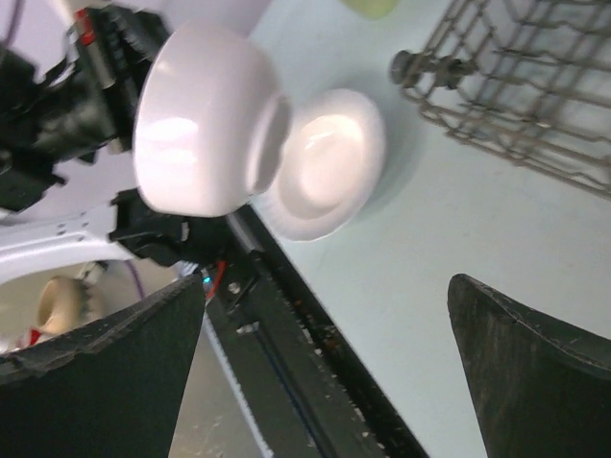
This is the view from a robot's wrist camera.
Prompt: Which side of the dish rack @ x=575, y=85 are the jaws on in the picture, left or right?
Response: Left.

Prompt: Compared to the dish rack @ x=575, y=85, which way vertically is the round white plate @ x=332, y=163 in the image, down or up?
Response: Down.

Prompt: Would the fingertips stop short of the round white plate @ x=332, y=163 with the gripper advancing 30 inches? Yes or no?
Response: No.

